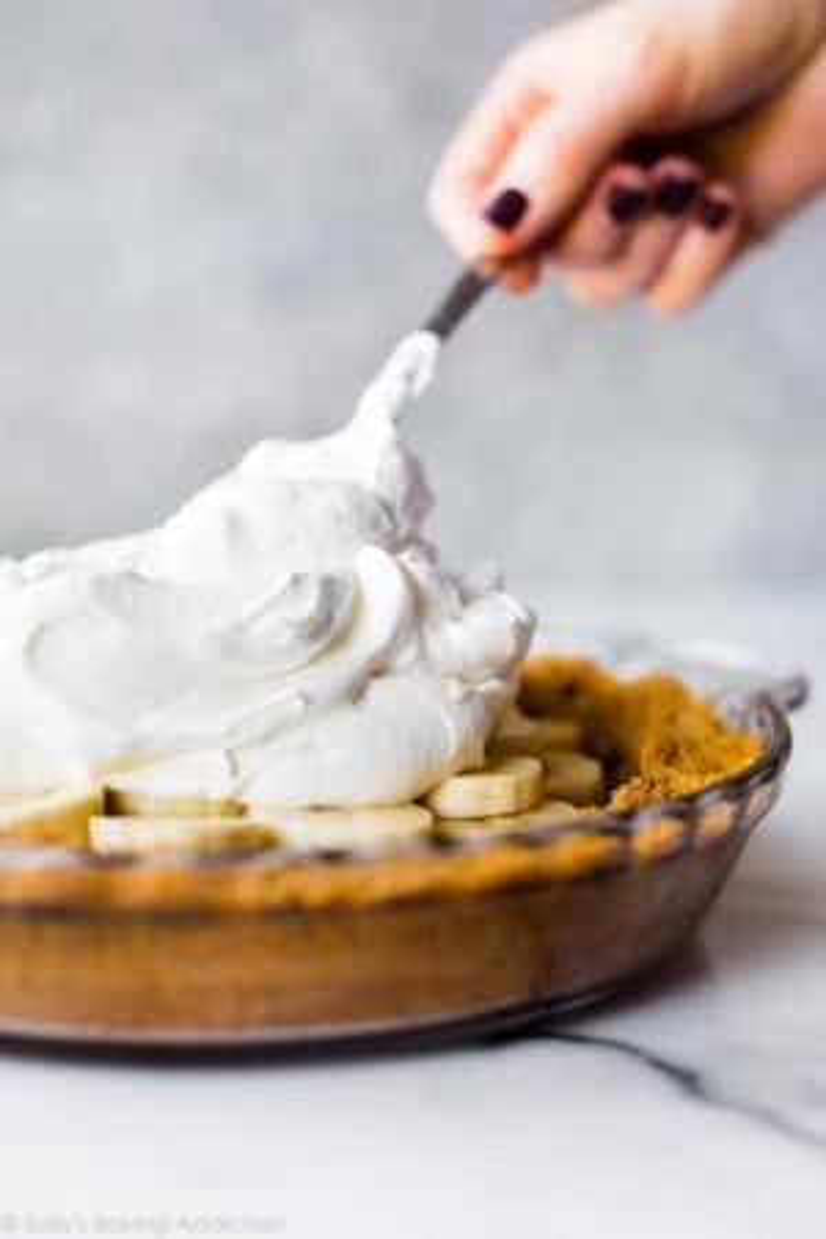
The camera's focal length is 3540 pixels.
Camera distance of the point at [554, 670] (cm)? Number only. 75.5
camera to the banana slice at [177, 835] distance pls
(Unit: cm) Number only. 59.6
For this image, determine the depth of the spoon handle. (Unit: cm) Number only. 77.8
